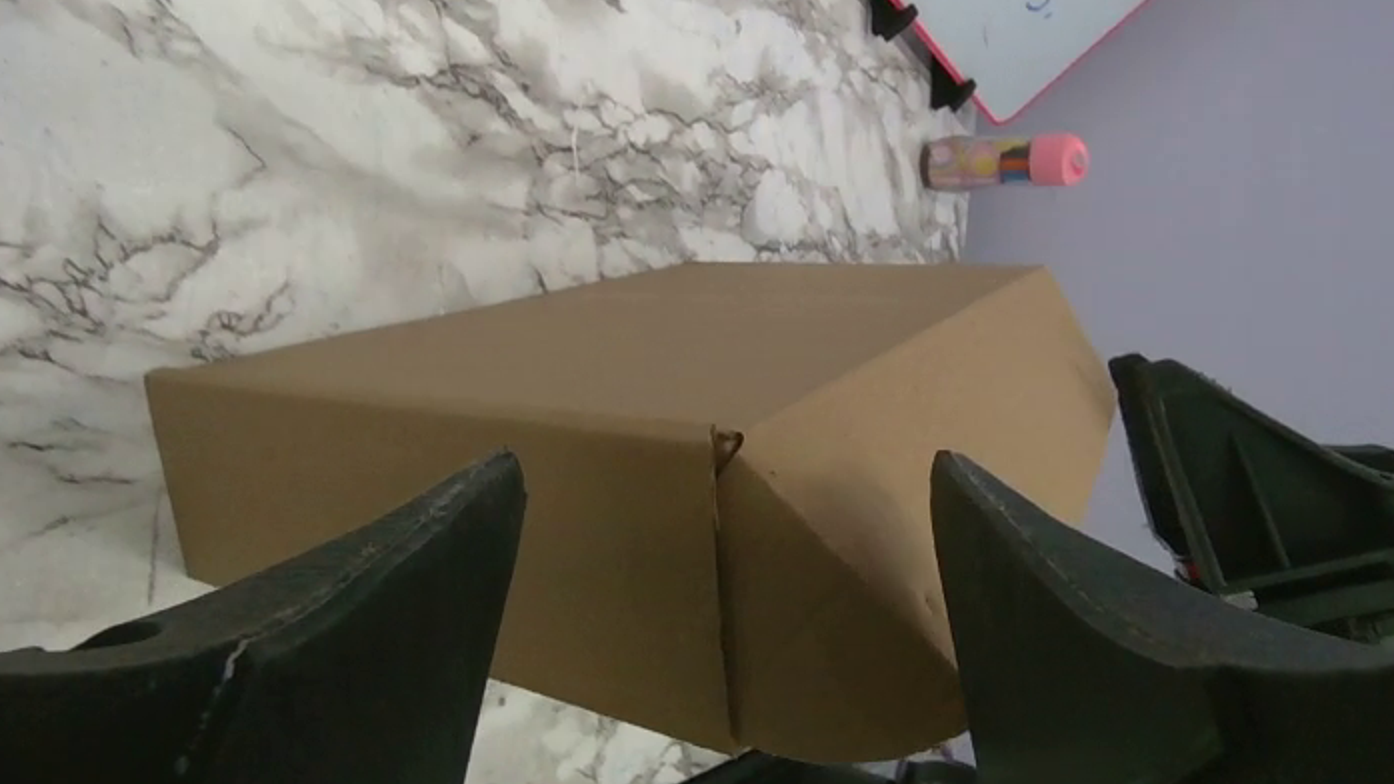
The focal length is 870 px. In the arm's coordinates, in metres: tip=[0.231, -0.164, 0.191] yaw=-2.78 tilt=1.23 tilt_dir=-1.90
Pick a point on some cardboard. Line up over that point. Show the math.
Cardboard: at (723, 405)
Where the gripper would land: (675, 461)
Offset right in the picture ~ 0.010 m
Offset up in the picture ~ 0.009 m
Picture right, in the arm's axes = (cos(yaw), sin(yaw)) = (cos(-2.78), sin(-2.78)) = (-0.935, -0.354)
Picture up, in the arm's axes = (-sin(yaw), cos(yaw)) = (0.354, -0.935)
Move = offset right * picture right + offset up * picture up = 0.010 * (-0.935, -0.354) + 0.009 * (0.354, -0.935) = (-0.006, -0.012) m
New position = tip + move = (0.231, -0.164) + (-0.006, -0.012) = (0.225, -0.176) m
Length of the move = sqrt((-0.006)**2 + (-0.012)**2) = 0.013 m
Lined up already (within 0.02 m)? 0.013 < 0.02, so yes
